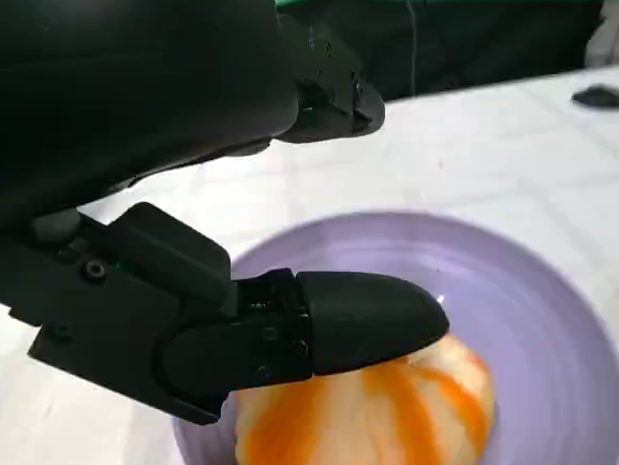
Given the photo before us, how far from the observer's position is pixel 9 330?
0.273 metres

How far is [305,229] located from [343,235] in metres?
0.026

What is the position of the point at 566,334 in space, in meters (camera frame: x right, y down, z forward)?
(0.125, 0.050, 0.204)

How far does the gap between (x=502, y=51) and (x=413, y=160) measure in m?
0.407

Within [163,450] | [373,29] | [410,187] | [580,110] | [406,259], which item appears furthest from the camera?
[373,29]

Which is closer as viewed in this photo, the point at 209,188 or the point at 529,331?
the point at 529,331

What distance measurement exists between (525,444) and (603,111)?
0.379 meters

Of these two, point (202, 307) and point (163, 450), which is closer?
point (202, 307)

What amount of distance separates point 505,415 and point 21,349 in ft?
0.909

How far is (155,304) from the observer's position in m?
0.087

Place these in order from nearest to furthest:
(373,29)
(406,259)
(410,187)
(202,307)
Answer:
(202,307), (406,259), (410,187), (373,29)

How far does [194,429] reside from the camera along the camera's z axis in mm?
178

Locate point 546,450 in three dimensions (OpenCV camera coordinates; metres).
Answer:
(0.098, 0.091, 0.173)

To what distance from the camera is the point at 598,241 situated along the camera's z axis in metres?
0.275

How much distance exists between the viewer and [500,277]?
0.242m

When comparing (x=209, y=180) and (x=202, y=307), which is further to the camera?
(x=209, y=180)

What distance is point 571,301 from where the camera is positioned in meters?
0.208

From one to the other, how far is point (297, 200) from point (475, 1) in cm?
48.0

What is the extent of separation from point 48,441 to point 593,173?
1.341 ft

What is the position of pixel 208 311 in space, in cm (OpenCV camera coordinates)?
(-2.3, 1.8, 9.4)

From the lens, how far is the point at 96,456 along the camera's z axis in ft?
0.648

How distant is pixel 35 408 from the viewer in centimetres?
22.3

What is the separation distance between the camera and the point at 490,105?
46.0cm
